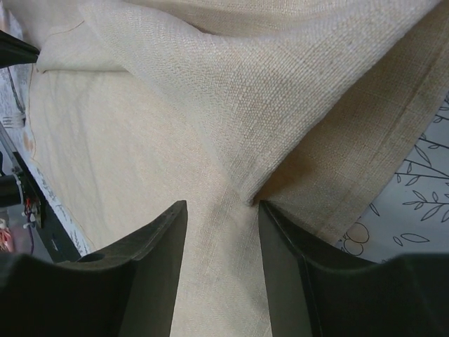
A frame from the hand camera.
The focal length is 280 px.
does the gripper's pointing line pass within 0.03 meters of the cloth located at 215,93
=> No.
